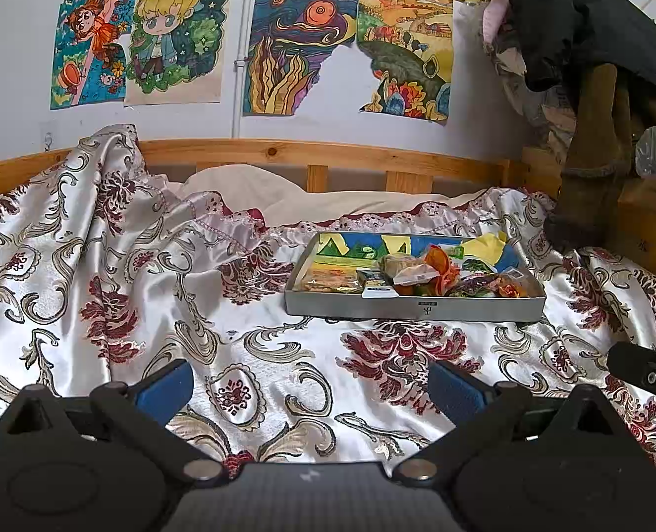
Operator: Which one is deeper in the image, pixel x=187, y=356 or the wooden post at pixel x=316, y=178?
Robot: wooden post at pixel x=316, y=178
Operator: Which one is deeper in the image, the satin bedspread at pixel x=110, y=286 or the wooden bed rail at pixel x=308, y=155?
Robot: wooden bed rail
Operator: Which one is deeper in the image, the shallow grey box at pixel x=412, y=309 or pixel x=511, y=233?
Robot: pixel x=511, y=233
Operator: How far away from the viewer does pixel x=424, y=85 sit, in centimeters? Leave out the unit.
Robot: 84.7
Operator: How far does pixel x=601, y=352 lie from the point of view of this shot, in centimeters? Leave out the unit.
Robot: 38.6
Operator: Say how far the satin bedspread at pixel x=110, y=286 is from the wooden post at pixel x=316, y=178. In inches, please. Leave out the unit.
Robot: 21.3
